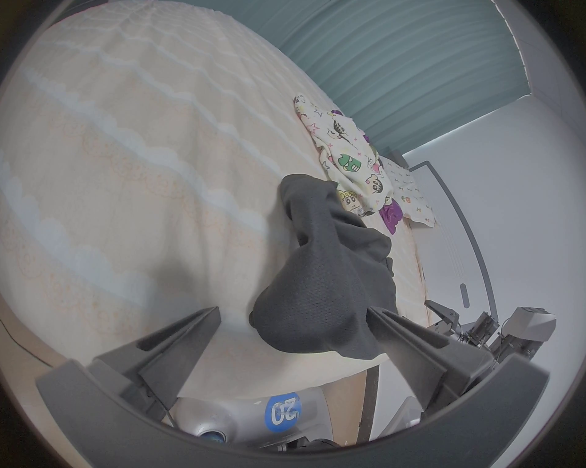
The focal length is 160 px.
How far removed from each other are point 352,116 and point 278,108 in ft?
5.022

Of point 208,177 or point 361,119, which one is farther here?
point 361,119

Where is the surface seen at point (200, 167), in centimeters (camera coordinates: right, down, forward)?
(-6.9, -5.0, 10.5)

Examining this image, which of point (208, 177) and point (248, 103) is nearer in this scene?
point (208, 177)

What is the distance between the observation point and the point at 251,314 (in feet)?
0.323

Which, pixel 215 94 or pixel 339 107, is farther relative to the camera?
pixel 339 107

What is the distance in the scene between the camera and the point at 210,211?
4.01 inches

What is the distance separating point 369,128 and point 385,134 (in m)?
0.207

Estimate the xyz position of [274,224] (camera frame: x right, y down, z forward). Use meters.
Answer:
(-0.017, -0.008, 0.141)

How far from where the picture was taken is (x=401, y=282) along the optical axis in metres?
0.437

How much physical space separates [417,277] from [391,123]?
1.479 meters

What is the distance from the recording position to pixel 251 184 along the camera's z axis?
13.7 cm

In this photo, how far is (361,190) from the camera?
0.855 feet

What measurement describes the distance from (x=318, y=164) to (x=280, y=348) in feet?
0.856

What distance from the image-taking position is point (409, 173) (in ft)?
4.029

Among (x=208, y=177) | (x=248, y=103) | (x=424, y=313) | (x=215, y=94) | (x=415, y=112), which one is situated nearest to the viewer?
(x=208, y=177)

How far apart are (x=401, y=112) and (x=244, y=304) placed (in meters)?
1.937

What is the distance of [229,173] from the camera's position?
0.402 ft

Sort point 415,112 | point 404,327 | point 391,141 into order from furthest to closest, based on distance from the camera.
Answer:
point 391,141
point 415,112
point 404,327

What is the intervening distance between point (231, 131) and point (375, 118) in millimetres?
1759

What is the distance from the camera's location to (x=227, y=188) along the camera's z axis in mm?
118

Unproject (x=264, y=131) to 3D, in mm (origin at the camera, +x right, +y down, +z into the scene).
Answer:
(-36, -129, 179)

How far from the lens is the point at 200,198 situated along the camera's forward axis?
9.9cm
